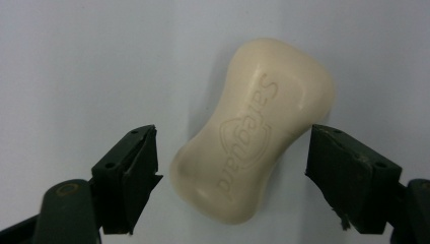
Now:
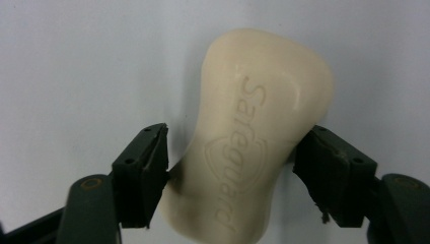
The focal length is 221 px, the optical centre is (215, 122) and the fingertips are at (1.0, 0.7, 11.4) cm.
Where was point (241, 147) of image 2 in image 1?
[250, 130]
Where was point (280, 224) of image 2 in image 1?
[274, 214]
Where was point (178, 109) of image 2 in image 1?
[201, 101]
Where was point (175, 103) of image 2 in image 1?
[198, 95]
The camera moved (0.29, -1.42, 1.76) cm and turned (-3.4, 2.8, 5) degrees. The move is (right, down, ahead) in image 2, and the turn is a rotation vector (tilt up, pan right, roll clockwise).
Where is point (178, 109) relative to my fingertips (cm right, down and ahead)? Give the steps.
Same point in image 1: (201, 101)
Lens distortion: small
Corrected for the turn = (201, 101) rotated by (3.4, -2.8, -5) degrees = (188, 89)
Parallax in y = 89 − 109 = -20 px
Pixels from centre = 89 − 122 = -33 px
Depth = (focal length × move down − pixels from centre × move ahead) ÷ parallax = (221 × (-1.42) − (-33) × 1.76) ÷ (-20) = (-313.82 − (-58.08)) ÷ (-20) = -255.74 ÷ (-20) = 12.8 cm
Right of the camera = (x − centre x) × depth ÷ focal length = (178 − 215) × 12.8 ÷ 221 = -2.1 cm
Down from the camera = (y − centre y) × depth ÷ focal length = (109 − 122) × 12.8 ÷ 221 = -0.8 cm
From the fingertips = (right, down, depth) − fingertips = (-2.1, -0.8, 12.8) − (1.0, 0.7, 11.4) = (-3.1, -1.5, 1.4) cm
Between the fingers? no
